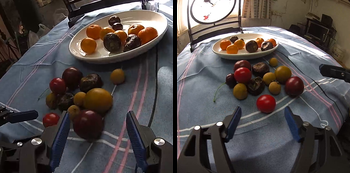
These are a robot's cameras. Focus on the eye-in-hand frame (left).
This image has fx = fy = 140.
Could you tell me the width of the dark plum at (89, 124) (mm)?
Answer: 38 millimeters.
Which of these is closer to the viewer: the white plate at (98, 59) or the dark plum at (89, 124)?
Answer: The dark plum.
